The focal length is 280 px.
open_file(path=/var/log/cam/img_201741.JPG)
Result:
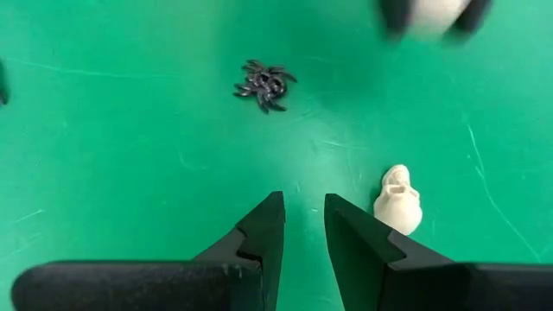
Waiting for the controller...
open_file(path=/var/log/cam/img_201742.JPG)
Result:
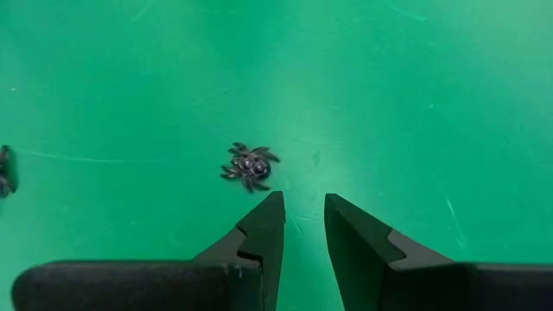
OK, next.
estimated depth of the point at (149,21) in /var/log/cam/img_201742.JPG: 19 cm
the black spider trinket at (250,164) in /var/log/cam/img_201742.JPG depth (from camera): 16 cm
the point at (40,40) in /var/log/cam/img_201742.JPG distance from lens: 19 cm
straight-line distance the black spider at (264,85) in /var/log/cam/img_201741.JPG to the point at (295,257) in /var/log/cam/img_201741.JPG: 9 cm
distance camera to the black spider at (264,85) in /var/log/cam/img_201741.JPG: 15 cm
